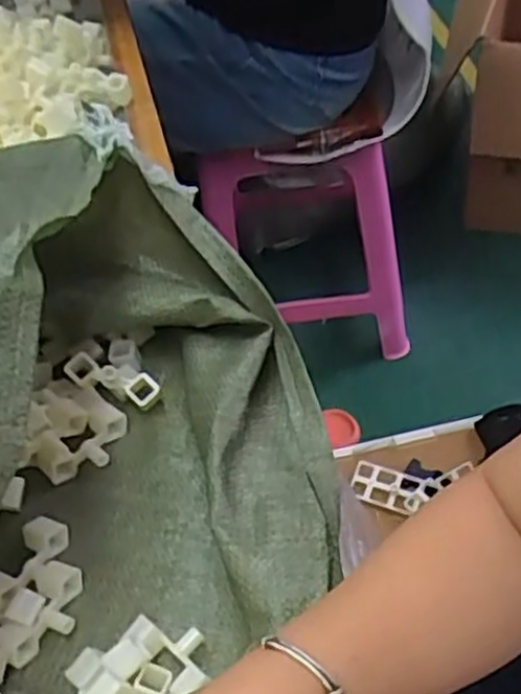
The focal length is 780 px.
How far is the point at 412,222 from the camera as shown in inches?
68.44

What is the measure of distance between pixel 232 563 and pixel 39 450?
170mm

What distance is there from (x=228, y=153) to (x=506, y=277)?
2.432ft

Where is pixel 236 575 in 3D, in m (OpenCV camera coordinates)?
(-0.014, 0.130, 0.433)

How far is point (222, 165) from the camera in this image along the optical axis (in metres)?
1.206

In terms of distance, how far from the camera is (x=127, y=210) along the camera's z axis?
1.981ft

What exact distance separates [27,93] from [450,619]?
2.054 ft

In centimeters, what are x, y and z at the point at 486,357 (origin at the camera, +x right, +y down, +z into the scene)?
(45.2, 2.2, 153.0)

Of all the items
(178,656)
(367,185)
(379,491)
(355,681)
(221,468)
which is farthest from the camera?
(367,185)

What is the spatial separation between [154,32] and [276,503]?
765mm

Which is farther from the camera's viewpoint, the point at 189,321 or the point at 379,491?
the point at 379,491

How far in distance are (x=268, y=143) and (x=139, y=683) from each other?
0.882 metres

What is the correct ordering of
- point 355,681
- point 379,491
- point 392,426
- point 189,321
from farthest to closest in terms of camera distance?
point 392,426
point 379,491
point 189,321
point 355,681

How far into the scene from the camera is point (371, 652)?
32.8 centimetres

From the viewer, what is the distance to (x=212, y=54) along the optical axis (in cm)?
105.8

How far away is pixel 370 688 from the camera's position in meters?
0.326

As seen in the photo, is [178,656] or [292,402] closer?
[178,656]

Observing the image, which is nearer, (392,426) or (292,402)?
(292,402)

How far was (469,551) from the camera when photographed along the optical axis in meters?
0.349

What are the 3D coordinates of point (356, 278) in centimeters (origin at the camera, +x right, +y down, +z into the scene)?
(22.0, -15.0, 179.7)

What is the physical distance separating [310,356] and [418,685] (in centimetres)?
113.3

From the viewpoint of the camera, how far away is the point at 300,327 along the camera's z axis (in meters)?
1.429

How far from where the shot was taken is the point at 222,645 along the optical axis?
437mm
